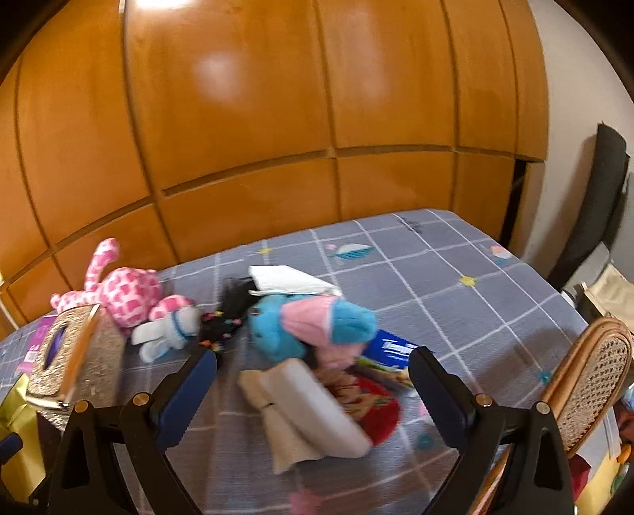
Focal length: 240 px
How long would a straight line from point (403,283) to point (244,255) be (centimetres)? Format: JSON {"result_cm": 30.3}
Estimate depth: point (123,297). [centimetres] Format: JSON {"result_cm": 26.3}
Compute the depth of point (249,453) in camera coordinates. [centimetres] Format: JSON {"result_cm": 18.6}
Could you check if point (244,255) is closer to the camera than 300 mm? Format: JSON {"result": false}
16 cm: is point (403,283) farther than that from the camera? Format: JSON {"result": true}
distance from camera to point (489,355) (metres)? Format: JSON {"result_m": 0.234}
